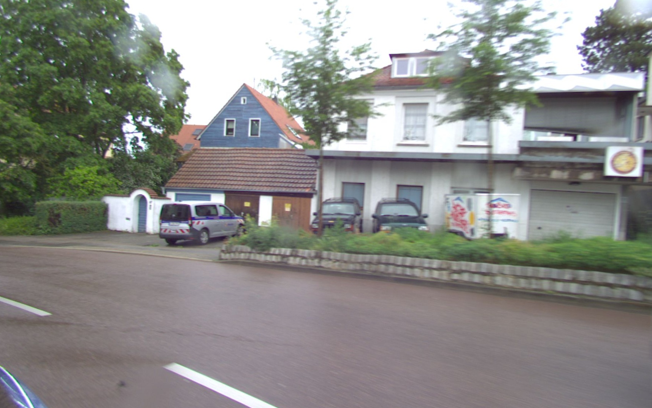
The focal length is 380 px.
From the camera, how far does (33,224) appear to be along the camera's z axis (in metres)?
18.1

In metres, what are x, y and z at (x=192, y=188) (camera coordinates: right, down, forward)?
(-7.15, -0.79, 20.33)

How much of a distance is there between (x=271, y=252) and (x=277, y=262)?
32cm

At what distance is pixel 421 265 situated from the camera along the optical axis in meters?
6.97

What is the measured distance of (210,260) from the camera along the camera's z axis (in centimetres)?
993

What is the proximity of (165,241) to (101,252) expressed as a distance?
11.8ft

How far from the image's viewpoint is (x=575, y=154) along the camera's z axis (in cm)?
1418

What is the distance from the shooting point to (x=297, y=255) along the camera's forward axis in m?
8.53

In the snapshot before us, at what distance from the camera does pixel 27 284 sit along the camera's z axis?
7221 mm

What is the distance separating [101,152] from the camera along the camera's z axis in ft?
79.7

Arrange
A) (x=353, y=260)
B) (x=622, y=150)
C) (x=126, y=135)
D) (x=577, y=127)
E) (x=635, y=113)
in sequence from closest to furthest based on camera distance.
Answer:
(x=353, y=260) → (x=622, y=150) → (x=635, y=113) → (x=577, y=127) → (x=126, y=135)

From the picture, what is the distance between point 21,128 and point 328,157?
15.0 meters

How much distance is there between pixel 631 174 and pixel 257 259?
1324cm

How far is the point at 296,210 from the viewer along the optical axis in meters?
18.6

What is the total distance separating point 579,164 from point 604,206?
2225mm

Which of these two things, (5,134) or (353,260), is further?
(5,134)

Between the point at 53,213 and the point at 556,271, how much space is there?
20649 mm

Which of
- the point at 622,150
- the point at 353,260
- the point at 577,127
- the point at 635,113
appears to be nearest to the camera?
the point at 353,260

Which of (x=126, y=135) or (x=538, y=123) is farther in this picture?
(x=126, y=135)

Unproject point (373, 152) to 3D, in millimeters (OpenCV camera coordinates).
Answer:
(2042, -2124, 16259)

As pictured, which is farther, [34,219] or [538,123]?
[34,219]

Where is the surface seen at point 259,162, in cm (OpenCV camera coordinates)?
(-373, -222, 2113)

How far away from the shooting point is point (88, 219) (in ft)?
64.6
